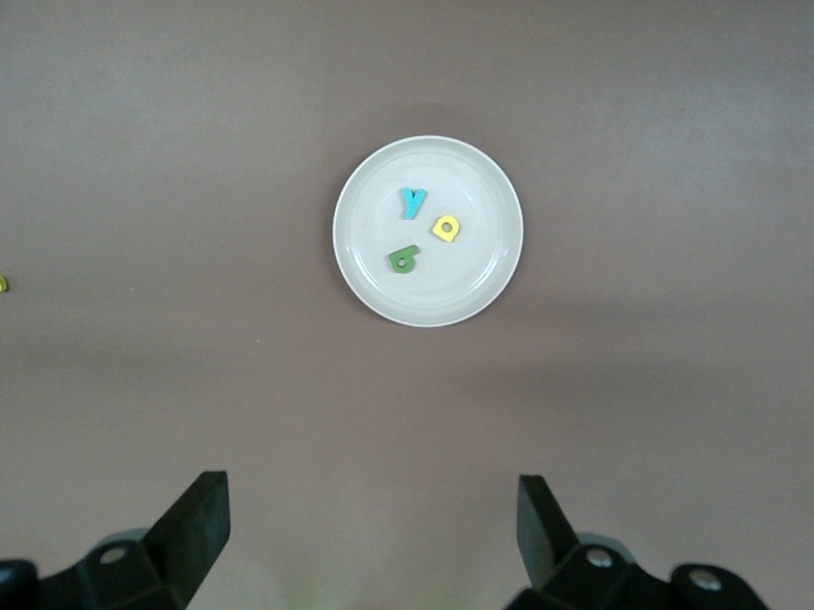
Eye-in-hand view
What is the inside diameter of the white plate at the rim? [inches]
approx. 7.4 in
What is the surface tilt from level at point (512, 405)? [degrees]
approx. 0°
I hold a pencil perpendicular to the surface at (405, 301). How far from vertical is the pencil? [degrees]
approx. 21°
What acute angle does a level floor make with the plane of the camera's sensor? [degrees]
approx. 13°
